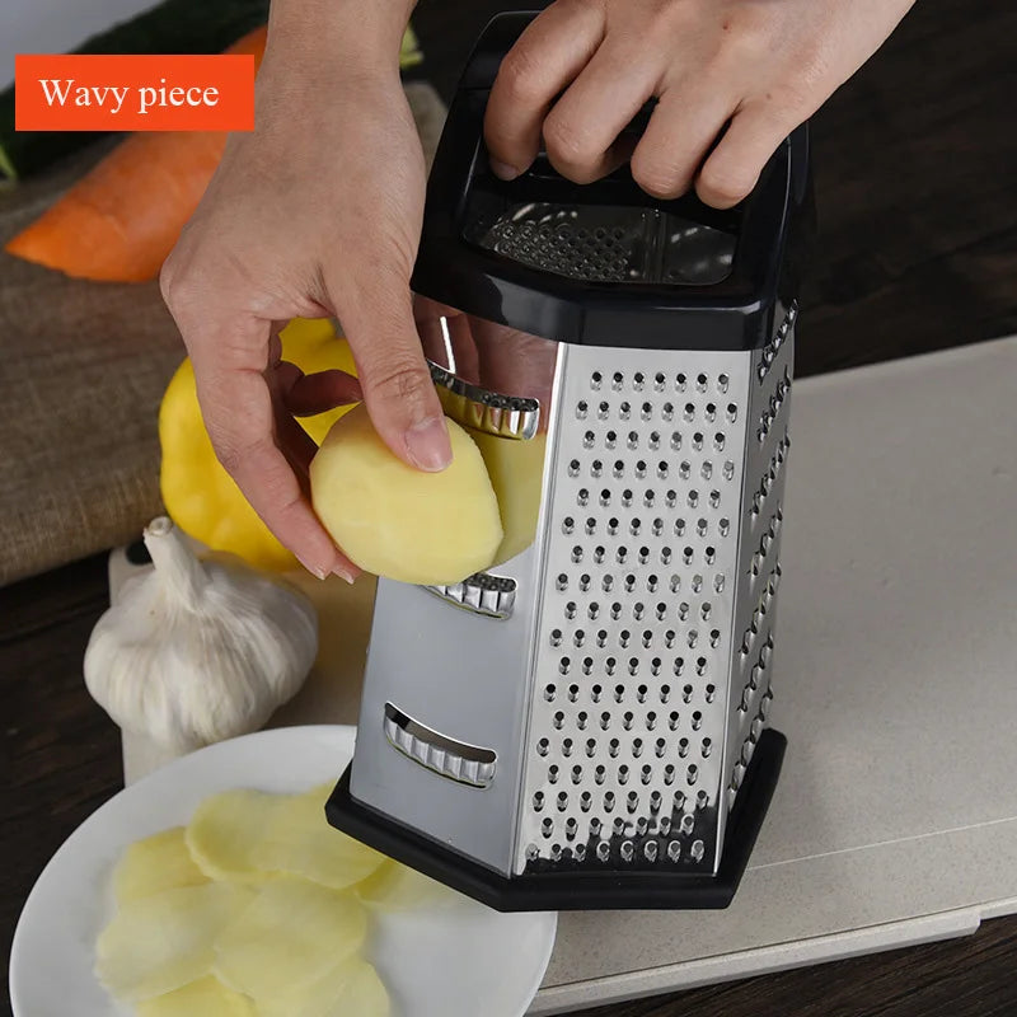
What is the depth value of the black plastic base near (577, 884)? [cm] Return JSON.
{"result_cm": 61.7}
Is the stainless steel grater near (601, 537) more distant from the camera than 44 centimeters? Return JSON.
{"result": true}
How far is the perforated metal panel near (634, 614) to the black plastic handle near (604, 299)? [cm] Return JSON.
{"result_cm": 9.3}
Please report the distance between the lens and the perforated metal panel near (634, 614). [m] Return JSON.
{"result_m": 0.586}
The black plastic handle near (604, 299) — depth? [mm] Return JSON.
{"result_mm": 538}
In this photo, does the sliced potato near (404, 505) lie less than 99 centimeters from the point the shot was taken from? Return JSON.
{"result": true}
